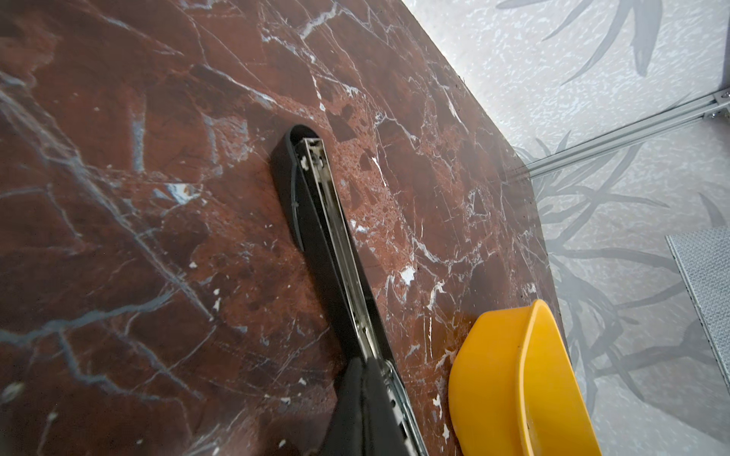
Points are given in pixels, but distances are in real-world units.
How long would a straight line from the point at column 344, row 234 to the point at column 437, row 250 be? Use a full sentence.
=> From the point at column 344, row 234 to the point at column 437, row 250 it is 0.153 metres.
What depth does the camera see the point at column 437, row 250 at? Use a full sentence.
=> The point at column 437, row 250 has a depth from the camera of 0.272 metres.
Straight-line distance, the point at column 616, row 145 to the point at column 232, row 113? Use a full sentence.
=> A straight line from the point at column 616, row 145 to the point at column 232, row 113 would be 0.859 metres long.
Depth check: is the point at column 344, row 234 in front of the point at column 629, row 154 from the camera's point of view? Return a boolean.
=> true
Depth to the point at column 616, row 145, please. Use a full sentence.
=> The camera depth at the point at column 616, row 145 is 0.631 metres.
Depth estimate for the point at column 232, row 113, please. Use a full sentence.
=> The z-distance from the camera to the point at column 232, row 113 is 0.149 metres.
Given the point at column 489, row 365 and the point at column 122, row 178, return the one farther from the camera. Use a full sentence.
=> Between the point at column 489, row 365 and the point at column 122, row 178, the greater distance from the camera belongs to the point at column 489, row 365.
